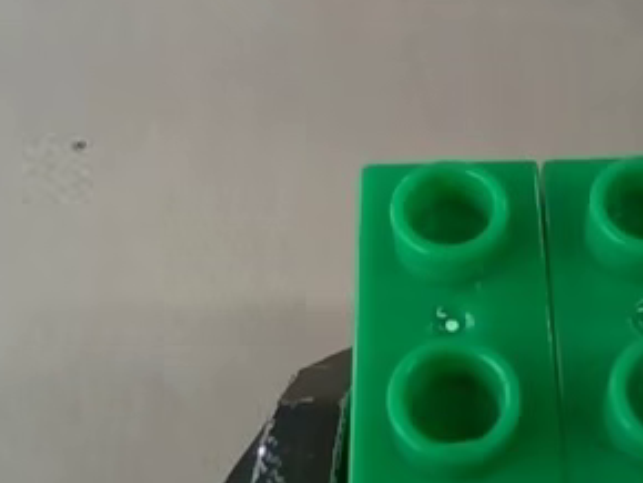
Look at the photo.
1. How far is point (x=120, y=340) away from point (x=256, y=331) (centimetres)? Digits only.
1.7
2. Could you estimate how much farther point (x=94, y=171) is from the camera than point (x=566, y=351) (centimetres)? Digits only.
5.9
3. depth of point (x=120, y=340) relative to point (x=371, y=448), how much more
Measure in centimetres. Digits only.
4.5
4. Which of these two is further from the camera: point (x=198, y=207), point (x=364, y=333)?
point (x=198, y=207)
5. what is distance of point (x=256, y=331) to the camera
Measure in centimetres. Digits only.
10.9
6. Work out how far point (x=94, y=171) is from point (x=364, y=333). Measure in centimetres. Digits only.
6.6
